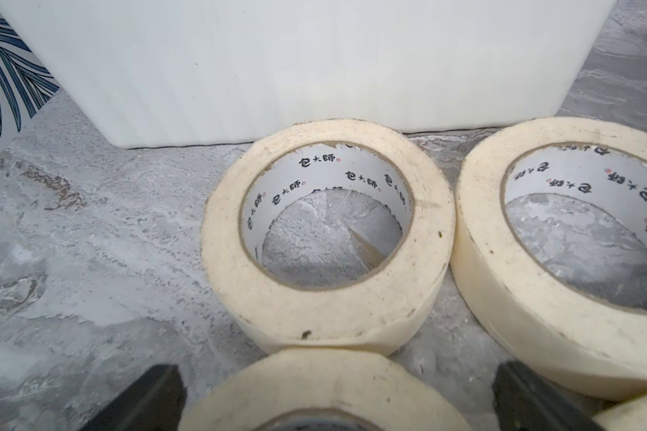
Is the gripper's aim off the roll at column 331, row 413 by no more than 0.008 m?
no

